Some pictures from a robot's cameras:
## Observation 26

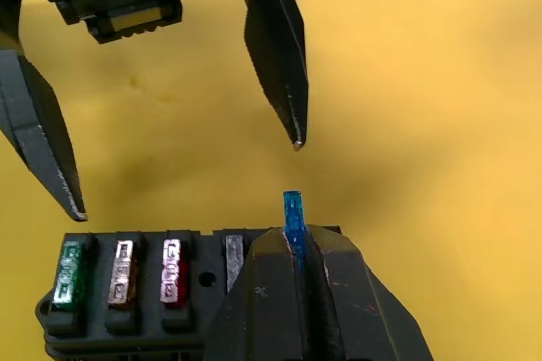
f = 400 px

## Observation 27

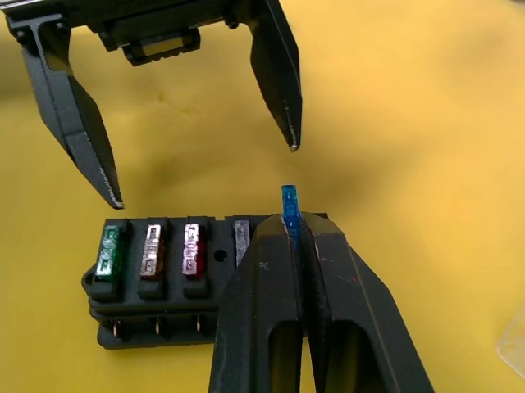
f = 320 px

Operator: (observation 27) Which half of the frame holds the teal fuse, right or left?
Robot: Left.
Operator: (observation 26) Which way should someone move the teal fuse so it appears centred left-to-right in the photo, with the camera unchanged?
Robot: Right.
